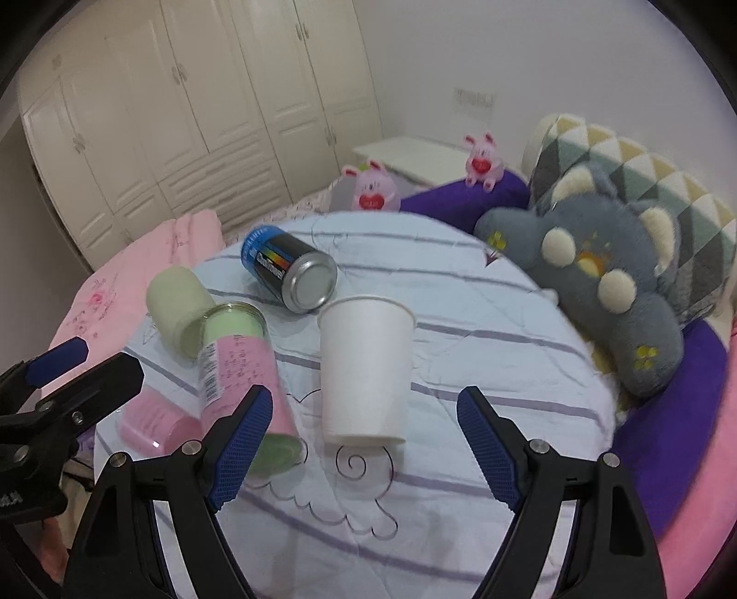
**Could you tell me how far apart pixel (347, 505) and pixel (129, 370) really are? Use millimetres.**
149 mm

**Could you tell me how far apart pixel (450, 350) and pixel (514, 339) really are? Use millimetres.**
57 mm

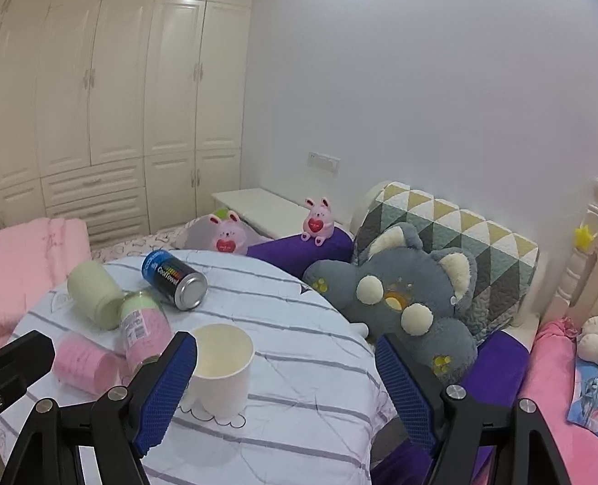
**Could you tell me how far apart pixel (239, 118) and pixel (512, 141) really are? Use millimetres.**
1841 mm

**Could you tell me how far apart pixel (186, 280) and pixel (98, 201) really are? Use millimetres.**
1701 mm

